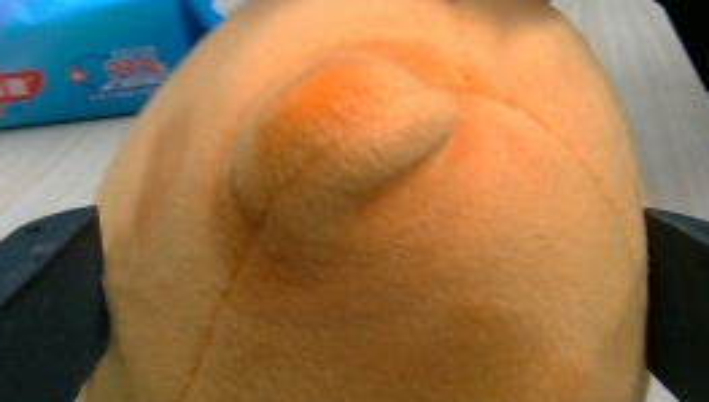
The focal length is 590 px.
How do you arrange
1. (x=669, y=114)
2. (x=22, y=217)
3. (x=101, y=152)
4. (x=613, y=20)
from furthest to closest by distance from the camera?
(x=613, y=20)
(x=669, y=114)
(x=101, y=152)
(x=22, y=217)

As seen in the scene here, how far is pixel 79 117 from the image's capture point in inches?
9.96

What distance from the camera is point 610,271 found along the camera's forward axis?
0.08 m

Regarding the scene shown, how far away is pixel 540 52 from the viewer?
0.08m

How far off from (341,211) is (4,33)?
21.2cm

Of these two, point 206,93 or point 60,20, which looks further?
point 60,20

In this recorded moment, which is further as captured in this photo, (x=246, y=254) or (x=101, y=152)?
(x=101, y=152)

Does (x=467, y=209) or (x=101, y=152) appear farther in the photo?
(x=101, y=152)

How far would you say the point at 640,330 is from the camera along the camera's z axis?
0.09 meters

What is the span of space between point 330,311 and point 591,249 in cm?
3.6

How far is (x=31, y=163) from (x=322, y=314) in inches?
8.15

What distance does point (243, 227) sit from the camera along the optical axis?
72mm

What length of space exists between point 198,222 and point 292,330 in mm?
19

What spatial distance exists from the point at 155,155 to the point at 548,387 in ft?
0.21

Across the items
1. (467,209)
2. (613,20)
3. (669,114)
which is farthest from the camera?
(613,20)

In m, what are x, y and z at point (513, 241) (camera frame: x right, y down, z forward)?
(0.019, 0.005, 0.073)

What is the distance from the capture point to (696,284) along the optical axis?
0.09m

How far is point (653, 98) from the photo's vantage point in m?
0.30

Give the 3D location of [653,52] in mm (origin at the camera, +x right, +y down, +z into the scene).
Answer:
(169, -84, 343)

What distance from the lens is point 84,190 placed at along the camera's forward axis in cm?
22.0

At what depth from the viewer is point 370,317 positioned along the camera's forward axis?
72mm

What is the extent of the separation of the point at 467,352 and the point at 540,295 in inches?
0.46

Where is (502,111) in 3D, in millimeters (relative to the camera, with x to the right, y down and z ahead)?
(19, -11, 76)
